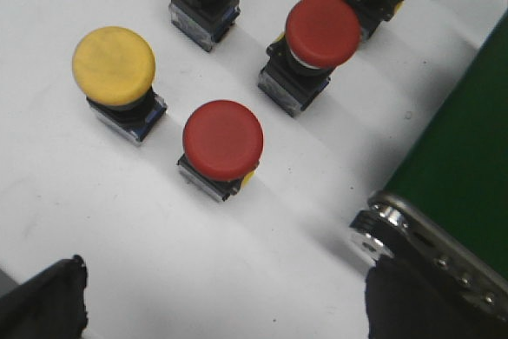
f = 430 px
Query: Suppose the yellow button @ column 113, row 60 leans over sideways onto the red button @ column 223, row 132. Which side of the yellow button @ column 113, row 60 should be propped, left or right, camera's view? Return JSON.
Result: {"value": "right"}
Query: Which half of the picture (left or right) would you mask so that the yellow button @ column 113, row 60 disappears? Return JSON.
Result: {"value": "left"}
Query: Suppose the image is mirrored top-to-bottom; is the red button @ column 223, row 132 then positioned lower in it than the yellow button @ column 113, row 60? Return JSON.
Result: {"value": "no"}
